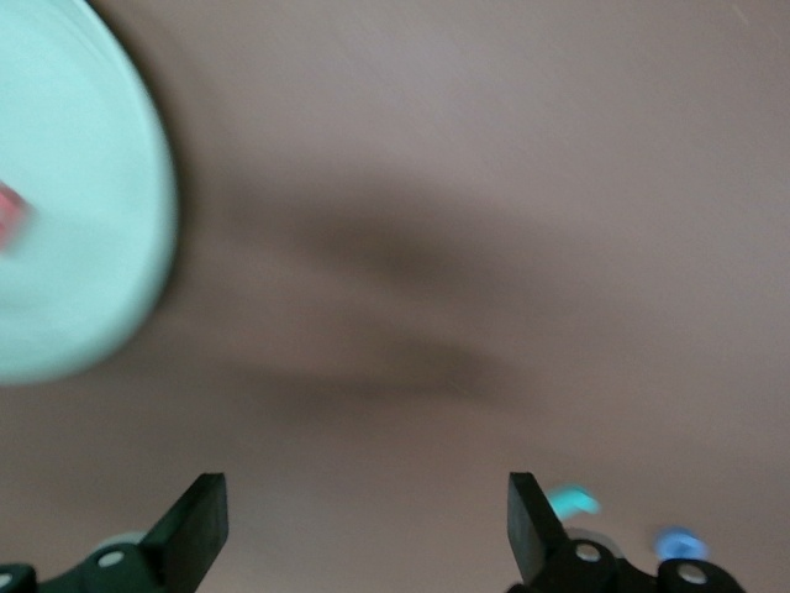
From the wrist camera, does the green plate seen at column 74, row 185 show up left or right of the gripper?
Left
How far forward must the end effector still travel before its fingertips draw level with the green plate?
66 mm
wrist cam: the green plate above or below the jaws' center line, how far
Up: 111 mm
